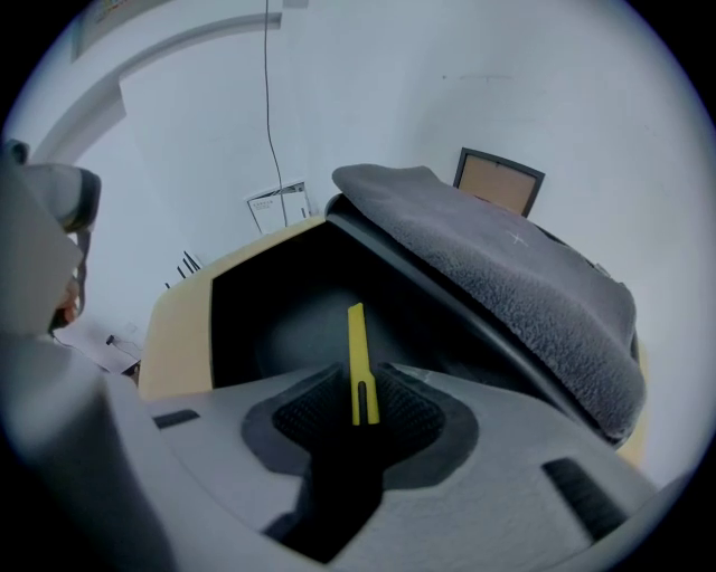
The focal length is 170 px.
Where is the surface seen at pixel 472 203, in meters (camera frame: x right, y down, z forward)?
(0.094, -0.066, 0.118)

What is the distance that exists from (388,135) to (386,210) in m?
0.406

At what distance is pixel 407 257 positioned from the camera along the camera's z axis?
98 mm

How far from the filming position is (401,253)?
0.331ft

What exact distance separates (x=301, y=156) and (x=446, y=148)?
682 millimetres

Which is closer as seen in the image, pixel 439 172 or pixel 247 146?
pixel 439 172

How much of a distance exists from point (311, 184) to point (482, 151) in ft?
2.508

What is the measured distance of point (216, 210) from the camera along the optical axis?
23.58 inches

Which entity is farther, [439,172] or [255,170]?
[255,170]

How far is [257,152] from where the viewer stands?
54.9 cm

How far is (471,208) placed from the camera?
11.2 cm

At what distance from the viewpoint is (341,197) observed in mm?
136

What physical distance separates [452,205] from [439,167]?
10.80 inches

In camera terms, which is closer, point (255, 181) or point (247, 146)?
point (247, 146)

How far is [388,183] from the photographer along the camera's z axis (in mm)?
132

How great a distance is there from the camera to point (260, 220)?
0.728m

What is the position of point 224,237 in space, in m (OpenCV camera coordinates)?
(-0.668, -0.227, 0.692)
